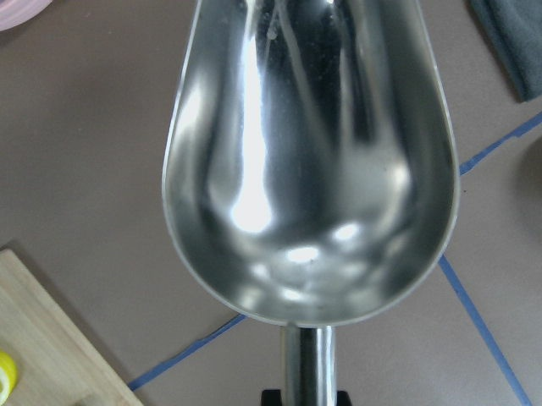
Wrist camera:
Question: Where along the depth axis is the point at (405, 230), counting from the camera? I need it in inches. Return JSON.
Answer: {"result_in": 6.4}

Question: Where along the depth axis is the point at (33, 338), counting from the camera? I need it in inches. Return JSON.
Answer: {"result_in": 14.1}

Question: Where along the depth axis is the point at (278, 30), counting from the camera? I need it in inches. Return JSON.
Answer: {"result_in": 6.9}

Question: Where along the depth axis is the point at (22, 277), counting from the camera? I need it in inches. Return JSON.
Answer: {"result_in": 13.9}

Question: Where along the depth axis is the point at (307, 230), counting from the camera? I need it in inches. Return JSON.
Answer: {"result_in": 6.3}

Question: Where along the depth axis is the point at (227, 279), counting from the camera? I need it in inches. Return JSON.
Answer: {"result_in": 6.0}

